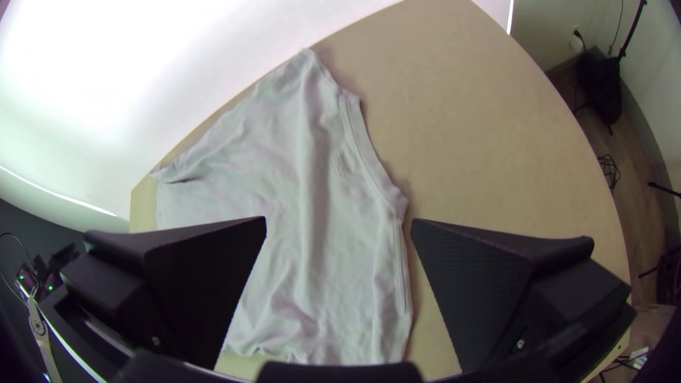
(1) Please tell me the depth of the point at x=374, y=147 as seen from the camera. No need to be exact. Use a full sentence.
Solution: The camera depth at the point at x=374, y=147 is 33 centimeters.
(2) Estimate depth: the point at x=327, y=344. No need to be exact. Use a full sentence.
Solution: The point at x=327, y=344 sits 26 centimeters from the camera.
(3) Kindly provide the distance between the point at x=253, y=91 and the point at x=277, y=357. No need to be exact. Use a full sentence.
Solution: Measured point to point, the point at x=253, y=91 and the point at x=277, y=357 are 51 centimeters apart.
(4) Can you tell how far the point at x=299, y=216 is from the camera? No need to be exact. Use a full sentence.
Solution: The camera depth at the point at x=299, y=216 is 35 centimeters.
(5) depth of the point at x=277, y=357
No need to be exact. Use a full sentence.
Solution: Seen from the camera, the point at x=277, y=357 lies at a depth of 28 centimeters.
(6) How far from the point at x=327, y=344 is the point at x=374, y=147? No need to be exact. Use a full sentence.
Solution: In the real scene, the point at x=374, y=147 and the point at x=327, y=344 are separated by 29 centimeters, point to point.
